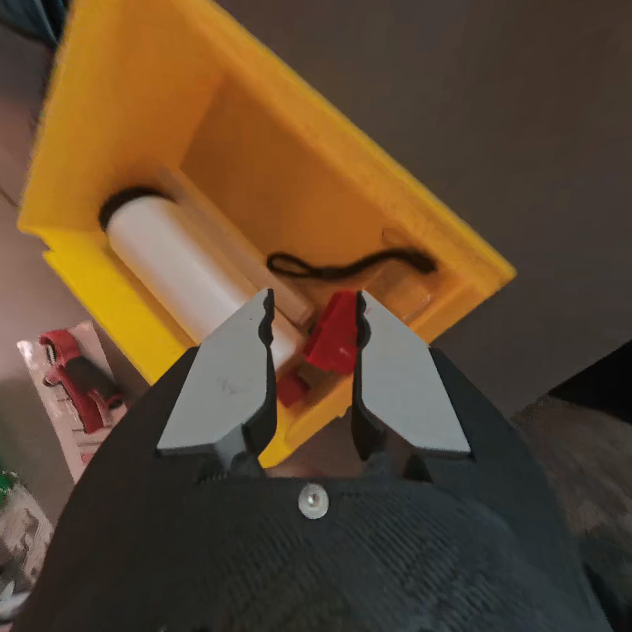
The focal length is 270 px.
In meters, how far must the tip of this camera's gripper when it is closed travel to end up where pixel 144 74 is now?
0.21

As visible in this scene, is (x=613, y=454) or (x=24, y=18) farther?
(x=613, y=454)

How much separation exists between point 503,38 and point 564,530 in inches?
10.26

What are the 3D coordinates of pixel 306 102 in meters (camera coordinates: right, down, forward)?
(-0.005, -0.104, 0.130)

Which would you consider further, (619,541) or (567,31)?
(619,541)

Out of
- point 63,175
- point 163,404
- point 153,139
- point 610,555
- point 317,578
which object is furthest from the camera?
point 610,555

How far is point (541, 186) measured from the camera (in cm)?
17.8

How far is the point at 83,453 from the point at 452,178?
25.71 inches

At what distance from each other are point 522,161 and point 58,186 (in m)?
0.35

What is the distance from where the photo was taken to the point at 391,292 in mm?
222

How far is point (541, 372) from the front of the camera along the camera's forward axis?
0.20m

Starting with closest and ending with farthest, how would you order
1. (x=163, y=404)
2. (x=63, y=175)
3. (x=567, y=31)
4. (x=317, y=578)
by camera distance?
1. (x=317, y=578)
2. (x=163, y=404)
3. (x=567, y=31)
4. (x=63, y=175)

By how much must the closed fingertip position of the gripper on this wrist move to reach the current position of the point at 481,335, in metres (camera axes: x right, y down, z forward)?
(0.130, 0.030, 0.056)

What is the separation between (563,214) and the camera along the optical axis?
6.96 inches

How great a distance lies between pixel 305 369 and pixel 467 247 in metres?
0.18

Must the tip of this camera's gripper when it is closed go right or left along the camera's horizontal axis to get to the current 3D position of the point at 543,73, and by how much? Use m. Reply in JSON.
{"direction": "right", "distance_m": 0.144}

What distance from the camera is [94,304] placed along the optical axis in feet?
0.69

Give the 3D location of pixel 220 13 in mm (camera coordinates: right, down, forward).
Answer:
(-47, -148, 130)

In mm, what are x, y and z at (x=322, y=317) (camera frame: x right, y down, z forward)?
(5, 1, 205)

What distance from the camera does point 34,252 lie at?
0.39 metres

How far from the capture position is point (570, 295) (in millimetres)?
184

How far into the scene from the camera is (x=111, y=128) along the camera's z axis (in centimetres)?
20.8

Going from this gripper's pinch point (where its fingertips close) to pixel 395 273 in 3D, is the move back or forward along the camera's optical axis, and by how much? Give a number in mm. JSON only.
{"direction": "forward", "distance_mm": 65}

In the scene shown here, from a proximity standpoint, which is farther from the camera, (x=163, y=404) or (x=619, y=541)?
(x=619, y=541)

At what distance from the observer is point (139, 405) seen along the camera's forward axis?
72 mm

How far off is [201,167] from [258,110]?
0.255ft

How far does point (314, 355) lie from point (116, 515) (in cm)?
14.9
